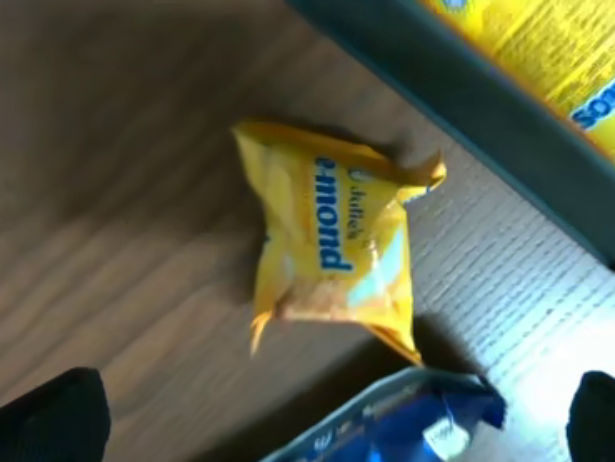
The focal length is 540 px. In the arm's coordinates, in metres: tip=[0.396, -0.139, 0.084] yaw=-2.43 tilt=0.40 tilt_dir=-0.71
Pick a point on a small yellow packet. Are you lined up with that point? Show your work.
Small yellow packet: at (330, 241)
Spot straight below the gripper: (344, 315)
Error right in the image: about -0.004 m
Error up in the image: about 0.022 m
Image right, in the arm's axes = (cos(yaw), sin(yaw)) = (cos(-2.43), sin(-2.43)) = (-0.757, -0.653)
Image up, in the arm's axes = (-sin(yaw), cos(yaw)) = (0.653, -0.757)
Move = error right * image right + error up * image up = -0.004 * (-0.757, -0.653) + 0.022 * (0.653, -0.757) = (0.017, -0.014) m
New position = tip + move = (0.396, -0.139) + (0.017, -0.014) = (0.413, -0.153) m
Distance to move = sqrt(0.017^2 + (-0.014)^2) = 0.022 m
Lined up (within 0.02 m)? 0.022 >= 0.02, so no
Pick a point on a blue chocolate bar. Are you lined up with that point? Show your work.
Blue chocolate bar: at (370, 441)
Spot straight below the gripper: (344, 315)
Error right in the image: about 0.008 m
Error up in the image: about -0.043 m
Image right, in the arm's axes = (cos(yaw), sin(yaw)) = (cos(-2.43), sin(-2.43)) = (-0.757, -0.653)
Image up, in the arm's axes = (-sin(yaw), cos(yaw)) = (0.653, -0.757)
Move = error right * image right + error up * image up = 0.008 * (-0.757, -0.653) + (-0.043) * (0.653, -0.757) = (-0.034, 0.027) m
New position = tip + move = (0.396, -0.139) + (-0.034, 0.027) = (0.362, -0.112) m
Distance to move = sqrt((-0.034)^2 + 0.027^2) = 0.043 m
Lined up (within 0.02 m)? 0.043 >= 0.02, so no
